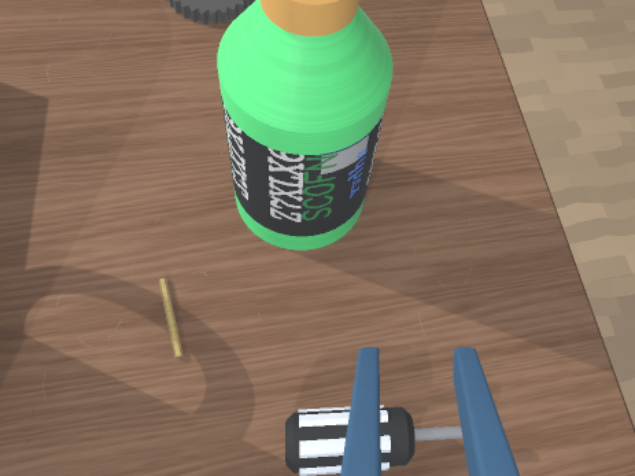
<question>Distance from camera: which is greater, the screwdriver @ column 328, row 431 or the bottle @ column 303, row 93? Reply in plain English.</question>
<answer>Of the screwdriver @ column 328, row 431 and the bottle @ column 303, row 93, the camera is farther from the screwdriver.</answer>
<question>So how far is the screwdriver @ column 328, row 431 from the bottle @ column 303, row 93 (m)? Reply in plain English.</question>
<answer>The real-world distance between the screwdriver @ column 328, row 431 and the bottle @ column 303, row 93 is approximately 0.123 meters.</answer>
<question>Is the surface at column 339, row 173 less than 0.6 meters out from the lens? Reply YES or NO.</question>
<answer>YES.</answer>
<question>Taking 0.57 meters as the threshold, is the surface at column 50, row 430 beyond it from the camera? Reply YES or NO.</question>
<answer>NO.</answer>
<question>Work out whether the surface at column 355, row 106 or the surface at column 473, row 320 is the more distant one. Reply in plain English.</question>
<answer>In terms of distance to the camera, between the surface at column 355, row 106 and the surface at column 473, row 320 the larger belongs to the surface at column 473, row 320.</answer>
<question>Report the point-to-point distance between the surface at column 106, row 443 and the surface at column 50, row 430. In m, please. Reply in plain English.</question>
<answer>The surface at column 106, row 443 and the surface at column 50, row 430 are 0.022 meters apart.</answer>
<question>Which is the more distant of the surface at column 106, row 443 and the surface at column 376, row 202? Reply in plain English.</question>
<answer>Between the surface at column 376, row 202 and the surface at column 106, row 443, the one that lies farther from the camera is the surface at column 376, row 202.</answer>
<question>Can you tell how far the surface at column 604, row 387 is from the camera (m)? Reply in plain English.</question>
<answer>From the viewpoint of this photo, the surface at column 604, row 387 is 0.279 meters away.</answer>
